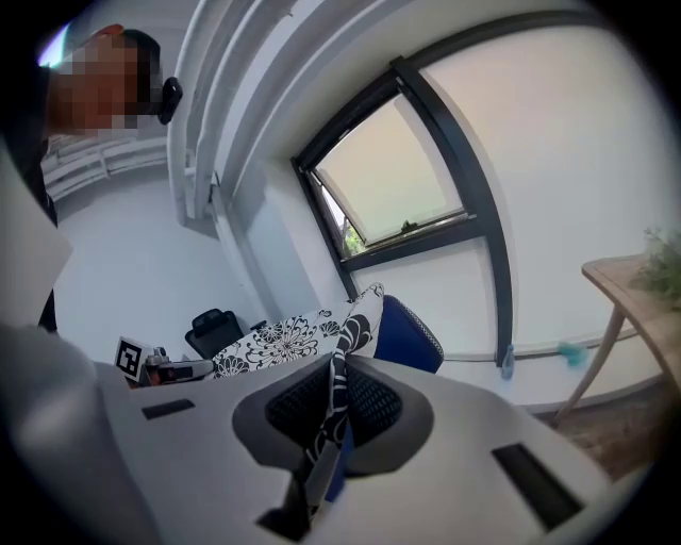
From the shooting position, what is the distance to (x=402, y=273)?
0.950m

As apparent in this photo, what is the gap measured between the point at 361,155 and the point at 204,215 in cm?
156.5

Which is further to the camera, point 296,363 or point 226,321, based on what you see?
point 226,321

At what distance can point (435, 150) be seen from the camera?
64.4 cm

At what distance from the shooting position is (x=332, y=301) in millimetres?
1075

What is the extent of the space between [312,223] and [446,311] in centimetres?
102.6

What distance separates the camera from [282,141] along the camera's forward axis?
808 millimetres

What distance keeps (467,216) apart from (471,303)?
46.1 cm

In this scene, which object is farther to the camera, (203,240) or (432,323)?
(203,240)

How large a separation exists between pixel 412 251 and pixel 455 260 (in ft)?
0.776

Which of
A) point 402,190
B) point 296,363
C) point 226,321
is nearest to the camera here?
point 296,363

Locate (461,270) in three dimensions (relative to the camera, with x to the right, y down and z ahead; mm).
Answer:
(623, -11, 731)

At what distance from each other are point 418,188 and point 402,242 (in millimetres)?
326

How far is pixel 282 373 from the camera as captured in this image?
7.2 cm

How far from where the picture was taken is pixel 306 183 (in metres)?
1.052

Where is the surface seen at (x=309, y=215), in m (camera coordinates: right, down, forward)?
(-0.227, -0.395, 1.061)

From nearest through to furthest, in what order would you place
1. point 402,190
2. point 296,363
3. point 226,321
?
1. point 296,363
2. point 402,190
3. point 226,321

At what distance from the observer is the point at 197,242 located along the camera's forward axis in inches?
48.29

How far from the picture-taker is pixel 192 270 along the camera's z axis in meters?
1.169

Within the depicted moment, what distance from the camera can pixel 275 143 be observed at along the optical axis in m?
0.799

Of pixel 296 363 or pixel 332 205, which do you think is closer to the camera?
pixel 296 363

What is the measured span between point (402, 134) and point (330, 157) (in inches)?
20.22

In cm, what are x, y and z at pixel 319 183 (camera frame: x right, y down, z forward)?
(-16.4, -65.5, 108.6)
